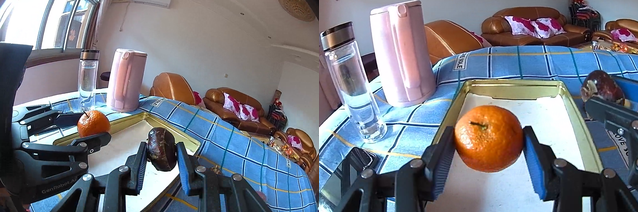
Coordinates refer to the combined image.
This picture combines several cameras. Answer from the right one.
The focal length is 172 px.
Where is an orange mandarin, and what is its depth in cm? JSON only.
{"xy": [489, 138], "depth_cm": 9.7}
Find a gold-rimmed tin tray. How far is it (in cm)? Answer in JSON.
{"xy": [576, 119], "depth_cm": 23.5}
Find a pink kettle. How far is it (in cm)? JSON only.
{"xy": [401, 55], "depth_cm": 26.9}
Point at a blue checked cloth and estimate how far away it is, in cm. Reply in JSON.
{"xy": [521, 63], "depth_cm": 43.9}
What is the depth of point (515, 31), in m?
2.381
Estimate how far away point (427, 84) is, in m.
0.385
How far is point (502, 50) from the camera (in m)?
0.469
